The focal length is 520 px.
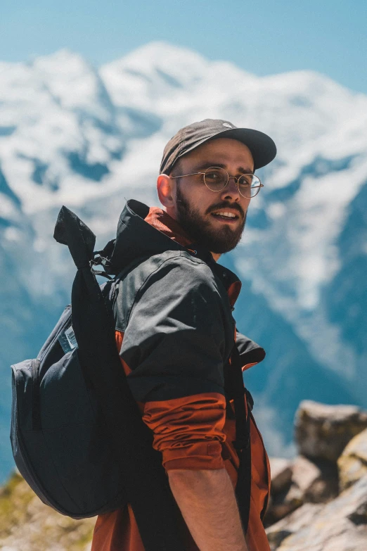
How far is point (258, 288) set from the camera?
42469 millimetres

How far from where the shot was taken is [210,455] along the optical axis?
1.21 metres

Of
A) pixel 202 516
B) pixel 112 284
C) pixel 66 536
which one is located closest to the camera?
pixel 202 516

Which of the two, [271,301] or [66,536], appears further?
[271,301]

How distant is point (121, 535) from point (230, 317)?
0.65 meters

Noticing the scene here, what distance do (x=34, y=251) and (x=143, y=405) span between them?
39.5 m

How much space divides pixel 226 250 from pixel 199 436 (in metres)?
0.72

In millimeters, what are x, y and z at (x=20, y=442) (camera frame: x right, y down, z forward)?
(-421, 431, 1330)

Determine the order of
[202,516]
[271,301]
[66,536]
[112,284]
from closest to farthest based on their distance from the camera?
[202,516] → [112,284] → [66,536] → [271,301]

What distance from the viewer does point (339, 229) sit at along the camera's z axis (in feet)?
131

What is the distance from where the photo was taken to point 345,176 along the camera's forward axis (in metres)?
39.8

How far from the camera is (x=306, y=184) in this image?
43.1 meters

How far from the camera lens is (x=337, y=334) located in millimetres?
39125

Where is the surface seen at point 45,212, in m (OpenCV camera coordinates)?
(-10.96, -4.97, 41.00)

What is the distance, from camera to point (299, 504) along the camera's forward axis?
18.2 ft

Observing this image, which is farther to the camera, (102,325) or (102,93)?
(102,93)

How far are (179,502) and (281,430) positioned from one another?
1736 inches

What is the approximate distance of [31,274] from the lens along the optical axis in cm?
3869

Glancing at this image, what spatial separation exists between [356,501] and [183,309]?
9.31 ft

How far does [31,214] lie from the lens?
40.4 metres

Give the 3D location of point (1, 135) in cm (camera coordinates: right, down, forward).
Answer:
(-1499, -1154, 4262)

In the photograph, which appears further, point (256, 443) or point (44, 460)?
point (256, 443)

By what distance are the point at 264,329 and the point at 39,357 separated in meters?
41.8
